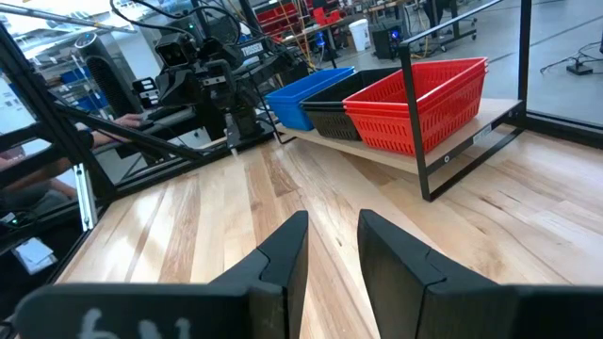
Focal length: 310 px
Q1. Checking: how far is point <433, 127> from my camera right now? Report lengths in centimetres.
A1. about 36.7 centimetres

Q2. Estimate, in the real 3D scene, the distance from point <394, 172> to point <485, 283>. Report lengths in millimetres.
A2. about 436 millimetres

